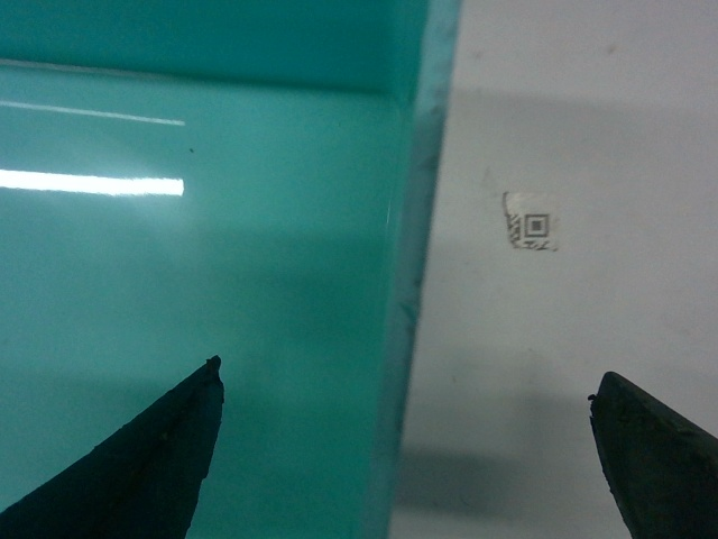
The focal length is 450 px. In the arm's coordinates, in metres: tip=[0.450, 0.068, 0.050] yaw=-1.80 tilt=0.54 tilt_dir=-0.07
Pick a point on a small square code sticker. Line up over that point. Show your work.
Small square code sticker: pixel (535, 225)
Spot straight below the gripper: (410, 346)
Error right in the picture ≈ 0.042 m
Error up in the picture ≈ 0.042 m
Picture right, in the arm's axes = (cos(yaw), sin(yaw)) = (cos(-1.80), sin(-1.80)) = (-0.227, -0.974)
Picture up, in the arm's axes = (-sin(yaw), cos(yaw)) = (0.974, -0.227)
Move = error right × picture right + error up × picture up = 0.042 × (-0.227, -0.974) + 0.042 × (0.974, -0.227) = (0.031, -0.050) m
Goal = tip + move = (0.450, 0.068) + (0.031, -0.050) = (0.481, 0.018) m
Distance to move = √(0.031² + (-0.050)²) = 0.059 m
Lined up before moving (within 0.02 m)? 0.059 ≥ 0.02, so no
